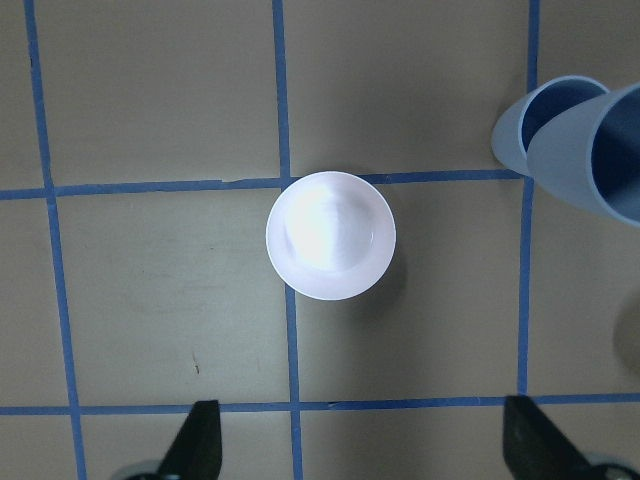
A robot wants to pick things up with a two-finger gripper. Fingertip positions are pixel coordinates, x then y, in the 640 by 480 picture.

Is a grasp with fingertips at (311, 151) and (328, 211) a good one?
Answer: Yes

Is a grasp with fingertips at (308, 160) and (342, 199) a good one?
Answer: No

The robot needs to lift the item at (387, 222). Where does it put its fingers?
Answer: [[337, 151], [346, 220]]

